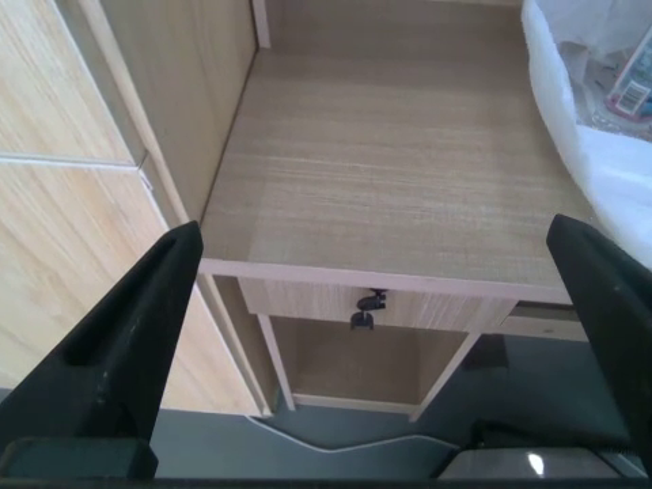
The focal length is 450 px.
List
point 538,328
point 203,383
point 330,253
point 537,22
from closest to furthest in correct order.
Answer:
1. point 330,253
2. point 537,22
3. point 538,328
4. point 203,383

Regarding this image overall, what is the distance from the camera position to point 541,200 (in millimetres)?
444

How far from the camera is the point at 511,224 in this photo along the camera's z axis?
42.5cm

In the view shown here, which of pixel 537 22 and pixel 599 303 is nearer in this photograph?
pixel 599 303

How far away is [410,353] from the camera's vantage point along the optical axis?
3.110 feet

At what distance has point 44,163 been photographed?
0.321 metres

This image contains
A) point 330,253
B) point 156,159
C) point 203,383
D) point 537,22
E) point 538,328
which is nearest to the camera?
point 156,159

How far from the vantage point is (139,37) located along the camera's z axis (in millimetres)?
284

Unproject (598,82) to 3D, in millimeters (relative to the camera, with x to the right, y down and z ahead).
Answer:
(326, -195, 544)

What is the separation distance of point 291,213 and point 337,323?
58.9cm

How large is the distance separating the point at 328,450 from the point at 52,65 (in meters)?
0.889

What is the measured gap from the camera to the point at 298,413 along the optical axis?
0.988 m

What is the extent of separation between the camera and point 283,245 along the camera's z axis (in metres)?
0.409

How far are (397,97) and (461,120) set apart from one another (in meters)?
0.078

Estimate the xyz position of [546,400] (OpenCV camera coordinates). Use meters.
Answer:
(0.497, 0.352, 1.011)

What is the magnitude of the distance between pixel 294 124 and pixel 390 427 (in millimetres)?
731

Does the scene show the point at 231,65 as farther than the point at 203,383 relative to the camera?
No

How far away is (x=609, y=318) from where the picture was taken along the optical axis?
0.099m

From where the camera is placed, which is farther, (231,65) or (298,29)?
(298,29)

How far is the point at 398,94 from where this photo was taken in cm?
53.0

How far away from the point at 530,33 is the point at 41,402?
1.680ft

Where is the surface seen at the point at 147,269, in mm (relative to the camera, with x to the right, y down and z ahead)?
(-42, 6, 106)

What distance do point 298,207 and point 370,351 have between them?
0.591 meters
